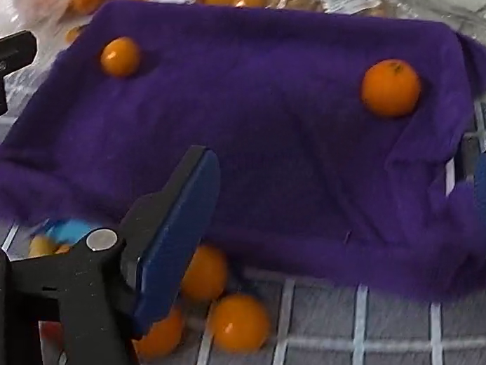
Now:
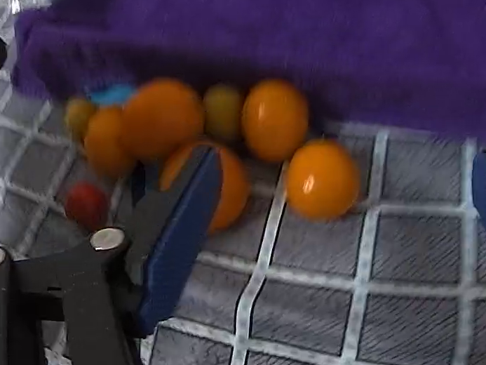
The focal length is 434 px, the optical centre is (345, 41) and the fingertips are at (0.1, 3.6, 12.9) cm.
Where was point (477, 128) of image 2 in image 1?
[369, 281]
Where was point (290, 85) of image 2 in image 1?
[211, 244]
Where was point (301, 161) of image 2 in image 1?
[223, 309]
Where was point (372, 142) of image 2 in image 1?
[281, 288]
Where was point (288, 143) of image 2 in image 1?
[212, 292]
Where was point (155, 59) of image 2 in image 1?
[98, 204]
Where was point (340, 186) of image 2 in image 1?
[253, 329]
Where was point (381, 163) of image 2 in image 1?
[288, 306]
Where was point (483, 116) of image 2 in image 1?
[373, 273]
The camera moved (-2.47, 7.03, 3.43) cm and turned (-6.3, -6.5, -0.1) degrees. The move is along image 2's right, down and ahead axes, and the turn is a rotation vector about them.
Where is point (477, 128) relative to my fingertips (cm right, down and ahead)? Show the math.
Match in image 1: (369, 281)
Lens distortion: too large to triangulate
Estimated depth ~ 19.5 cm
Right of the camera ~ 6.2 cm
Down from the camera ~ 4.1 cm
Offset = (right, down, depth) - fingertips = (6.2, 4.1, 19.5) - (0.1, 3.6, 12.9) = (6.1, 0.5, 6.6) cm
Is that point where the fingertips would close? no
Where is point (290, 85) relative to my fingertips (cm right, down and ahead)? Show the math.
Match in image 1: (211, 244)
Lens distortion: too large to triangulate
Estimated depth ~ 20.2 cm
Right of the camera = (x - centre x) * depth / focal length = (290 - 345) * 20.2 / 434 = -2.6 cm
Down from the camera = (y - centre y) * depth / focal length = (85 - 41) * 20.2 / 434 = 2.0 cm
Offset = (right, down, depth) - fingertips = (-2.6, 2.0, 20.2) - (0.1, 3.6, 12.9) = (-2.7, -1.6, 7.3) cm
Is that point where the fingertips would close? no
